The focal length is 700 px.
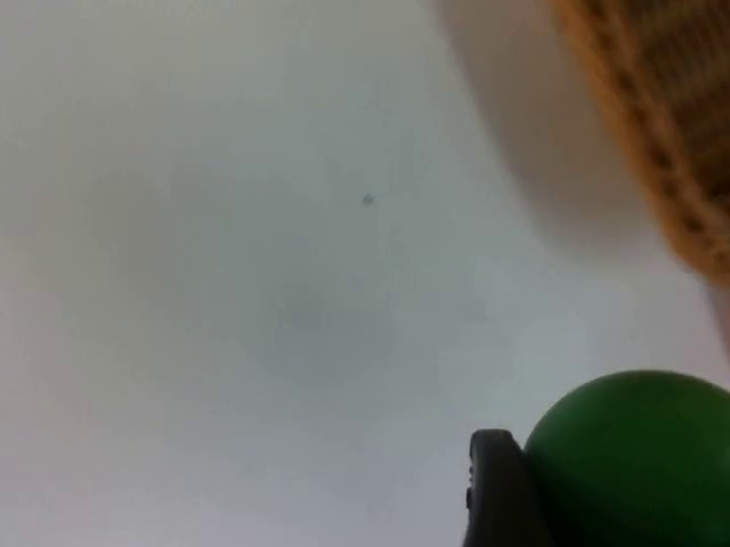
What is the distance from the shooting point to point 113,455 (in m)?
0.255

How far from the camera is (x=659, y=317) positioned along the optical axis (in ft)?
0.890

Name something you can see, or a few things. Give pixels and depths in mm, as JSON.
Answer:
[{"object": "ball", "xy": [635, 454], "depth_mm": 101}]

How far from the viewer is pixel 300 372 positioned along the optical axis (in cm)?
26.0

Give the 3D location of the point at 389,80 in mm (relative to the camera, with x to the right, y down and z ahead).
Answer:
(8, -77, 264)

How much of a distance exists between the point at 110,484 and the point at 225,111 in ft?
0.467

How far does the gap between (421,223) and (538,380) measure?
75 mm

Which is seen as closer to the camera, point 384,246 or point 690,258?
point 690,258

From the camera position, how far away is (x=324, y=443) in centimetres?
26.1

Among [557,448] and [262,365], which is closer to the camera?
[557,448]

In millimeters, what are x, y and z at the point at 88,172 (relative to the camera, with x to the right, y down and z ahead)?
(-102, -41, 255)

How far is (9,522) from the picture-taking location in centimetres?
25.1

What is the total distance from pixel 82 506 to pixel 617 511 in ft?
0.697

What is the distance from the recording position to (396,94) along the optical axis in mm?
264

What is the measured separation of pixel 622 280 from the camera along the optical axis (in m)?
0.270

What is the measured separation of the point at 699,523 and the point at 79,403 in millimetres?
218

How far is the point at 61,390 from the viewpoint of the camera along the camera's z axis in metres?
0.253

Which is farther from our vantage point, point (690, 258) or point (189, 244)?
point (189, 244)
